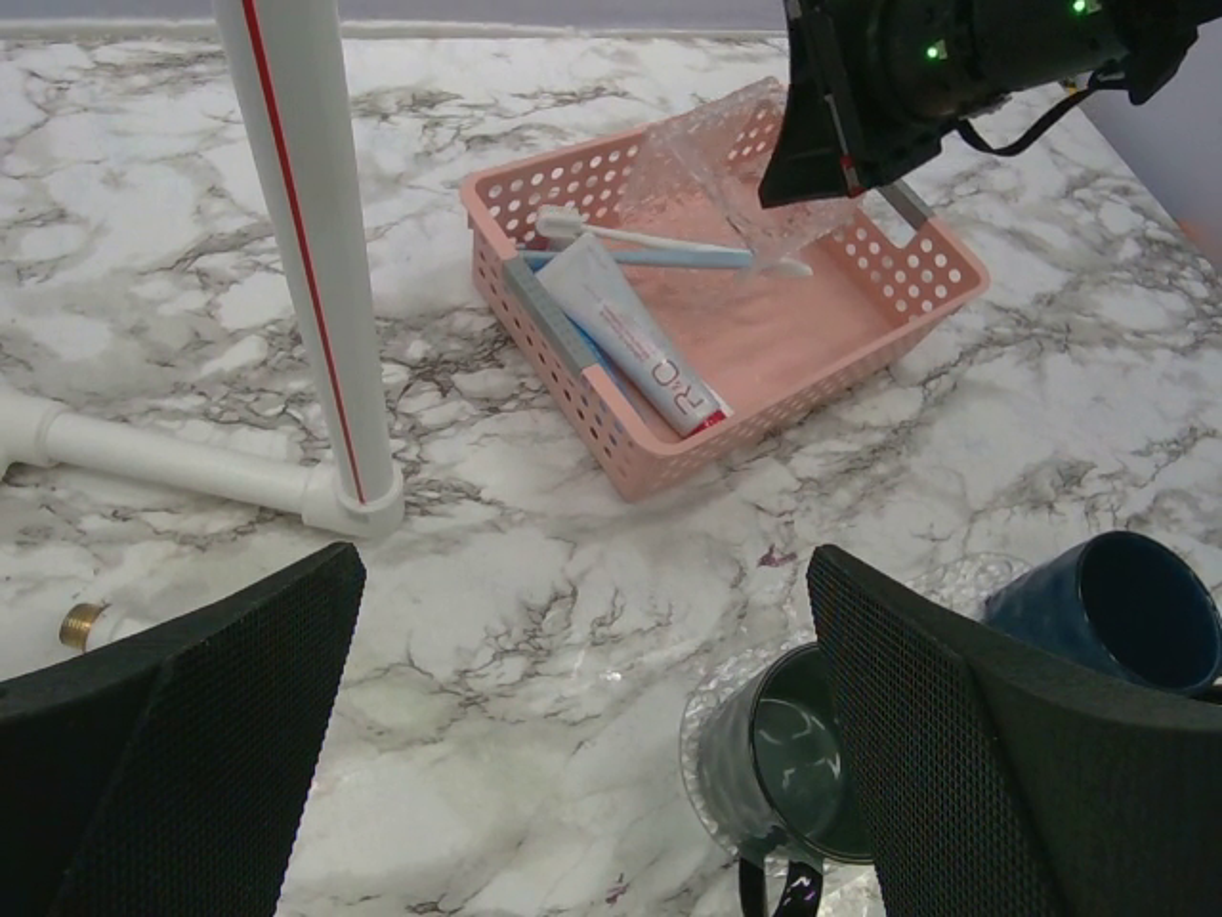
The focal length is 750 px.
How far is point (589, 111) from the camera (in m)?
0.613
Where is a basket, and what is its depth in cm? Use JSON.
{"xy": [774, 354], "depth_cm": 52.7}
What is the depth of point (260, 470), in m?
0.380
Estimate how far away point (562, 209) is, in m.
0.494
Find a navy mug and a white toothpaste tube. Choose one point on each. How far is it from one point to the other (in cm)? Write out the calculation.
Navy mug: pixel (1117, 606), depth: about 44.6 cm
White toothpaste tube: pixel (583, 276), depth: about 48.6 cm
Offset in the image plane: about 38.5 cm
Depth offset = 48.6 - 44.6 = 4.0 cm
Total distance = sqrt(offset in the image plane^2 + depth offset^2) = sqrt(38.5^2 + 4.0^2) = 38.7 cm
